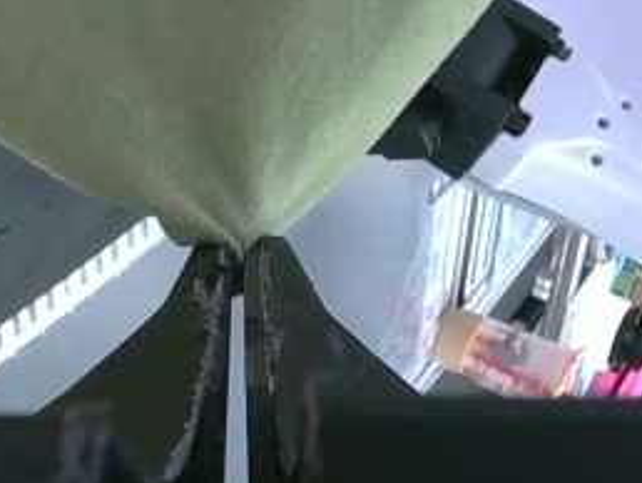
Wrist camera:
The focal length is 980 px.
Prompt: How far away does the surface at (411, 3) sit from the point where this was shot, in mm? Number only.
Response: 160

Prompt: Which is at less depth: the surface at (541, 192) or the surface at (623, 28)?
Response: surface at (541, 192)

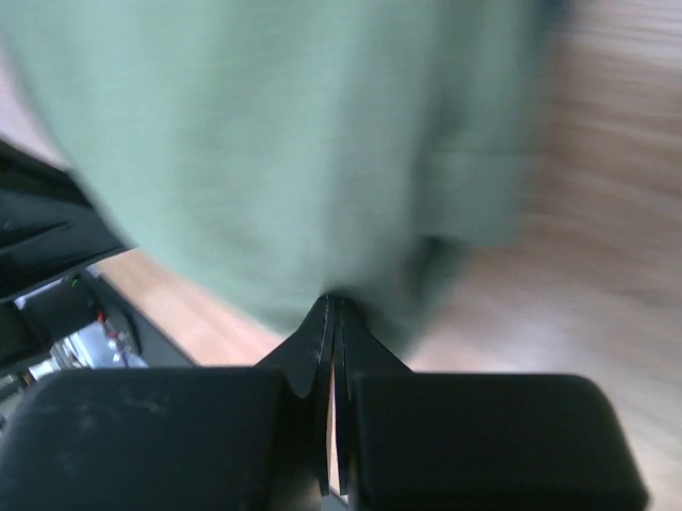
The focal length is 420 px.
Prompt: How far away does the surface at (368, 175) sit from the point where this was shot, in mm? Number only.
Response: 118

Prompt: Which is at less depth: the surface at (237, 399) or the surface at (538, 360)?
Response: surface at (237, 399)

